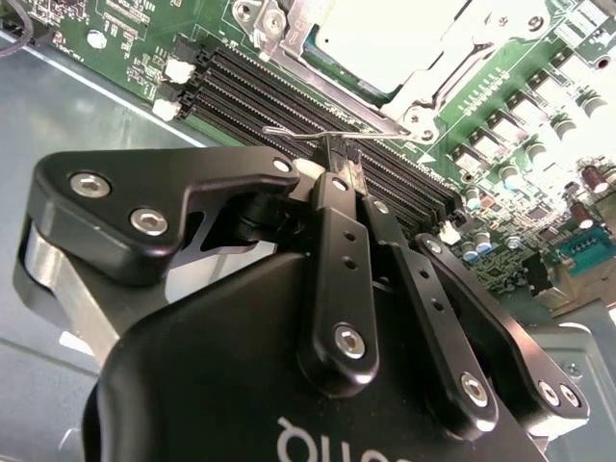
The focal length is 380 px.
The distance between the lens and the surface at (471, 54) is 0.15 m.
From the viewpoint of this photo, the surface at (437, 325) is 0.08 m away.
The range from the camera to the surface at (588, 259) is 0.20 m.
The direct distance between the surface at (588, 259) and the surface at (437, 325) works out to 0.17 m.
